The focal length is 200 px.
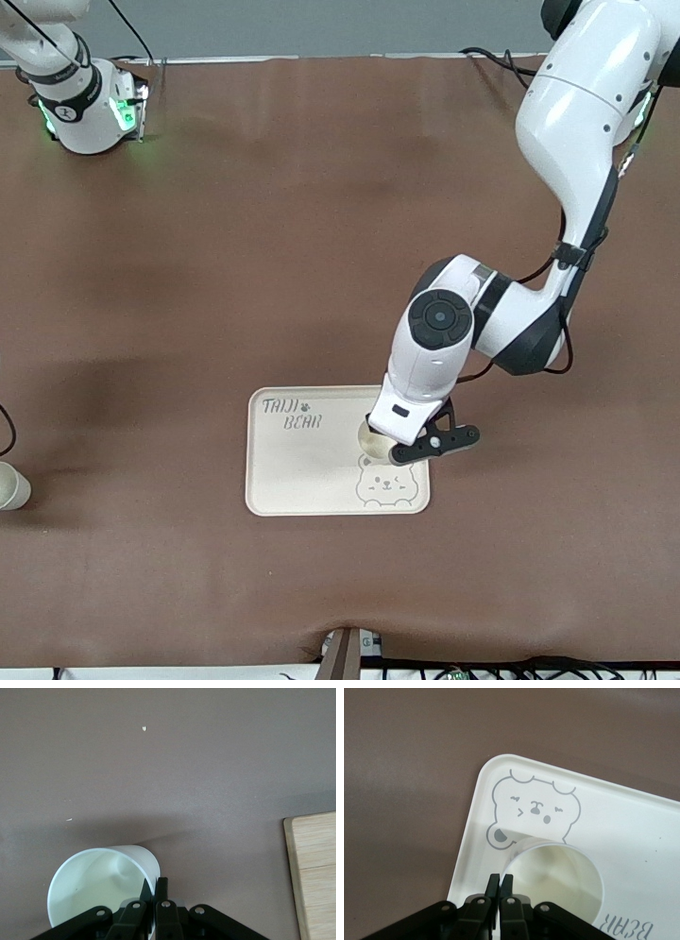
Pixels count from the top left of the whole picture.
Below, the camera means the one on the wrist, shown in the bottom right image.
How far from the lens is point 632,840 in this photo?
23.9 cm

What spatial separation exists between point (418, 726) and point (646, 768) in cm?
26.7

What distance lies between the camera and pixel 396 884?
0.723 feet

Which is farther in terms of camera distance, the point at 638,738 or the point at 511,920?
the point at 638,738

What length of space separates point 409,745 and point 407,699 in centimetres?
4.9

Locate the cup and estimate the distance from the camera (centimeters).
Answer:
[559,877], 21.4 centimeters

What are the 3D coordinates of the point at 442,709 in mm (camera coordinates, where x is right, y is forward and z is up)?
(-78, 222, 118)

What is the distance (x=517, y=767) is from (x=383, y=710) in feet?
0.515

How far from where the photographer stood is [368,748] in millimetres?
217

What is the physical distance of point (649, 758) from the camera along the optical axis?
0.796 feet

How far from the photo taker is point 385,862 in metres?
0.219

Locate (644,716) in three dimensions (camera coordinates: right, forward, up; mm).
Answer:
(157, 241, 119)

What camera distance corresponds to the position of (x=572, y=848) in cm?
18.4

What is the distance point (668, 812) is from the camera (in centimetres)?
24.2

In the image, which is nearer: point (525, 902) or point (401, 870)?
point (525, 902)

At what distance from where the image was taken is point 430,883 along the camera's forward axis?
223 millimetres

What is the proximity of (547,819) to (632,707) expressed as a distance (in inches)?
6.64

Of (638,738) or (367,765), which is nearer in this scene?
(367,765)

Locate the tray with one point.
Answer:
(627, 819)
